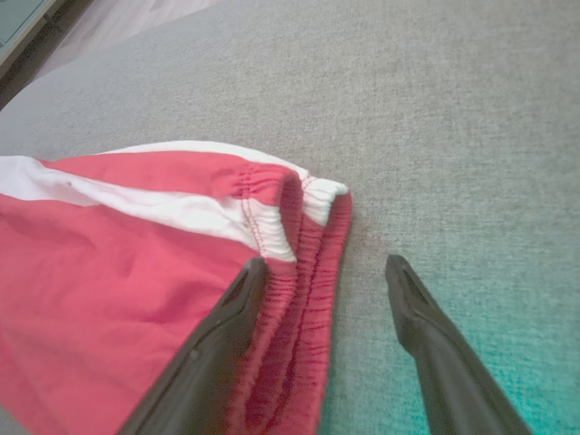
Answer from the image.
The Euclidean distance from the shorts near (84, 266) to the spot at pixel (354, 365) measures 0.142m.
Out of the spot at pixel (354, 365) and the shorts near (84, 266), closest to the camera is the spot at pixel (354, 365).
The 3D distance between the spot at pixel (90, 121) and the spot at pixel (435, 374) comes to 0.306m.
The distance from the spot at pixel (297, 196) to the spot at pixel (136, 359) is 0.088m.
Between the spot at pixel (435, 374) and the spot at pixel (123, 338), the one closer to the camera is the spot at pixel (435, 374).
The actual distance between the spot at pixel (123, 338) and the spot at pixel (563, 344) is close to 0.156m.
